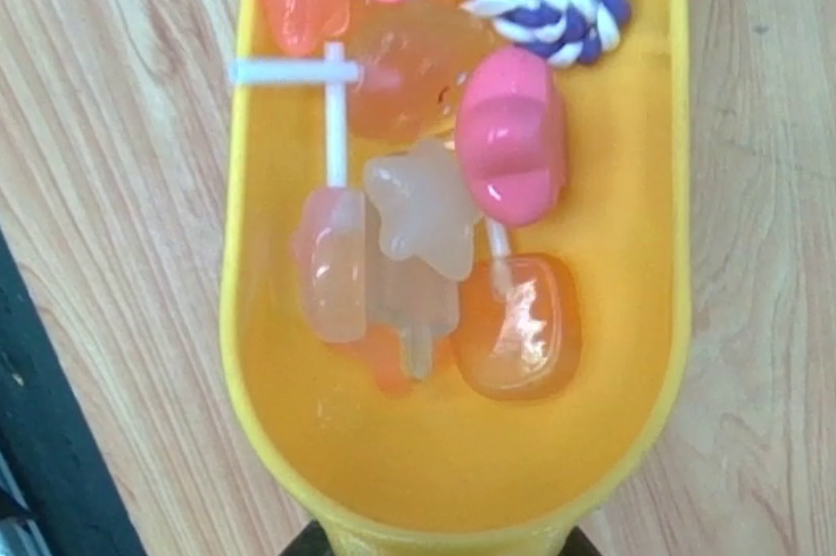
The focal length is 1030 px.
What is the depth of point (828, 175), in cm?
26.0
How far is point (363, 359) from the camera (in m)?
0.129
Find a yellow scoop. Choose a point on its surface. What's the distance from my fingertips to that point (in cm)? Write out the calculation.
Where the fingertips would meet: at (433, 529), depth: about 14.9 cm
Yellow scoop: at (447, 480), depth: about 11.9 cm
Ahead = object depth - fingertip depth = 11.9 - 14.9 = -3.0 cm
Right of the fingertips: about 0.2 cm
Down from the fingertips: about -0.9 cm
Total distance = sqrt(ahead^2 + right^2 + down^2) = sqrt((-3.0)^2 + 0.2^2 + (-0.9)^2) = 3.1 cm
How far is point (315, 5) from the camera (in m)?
0.123
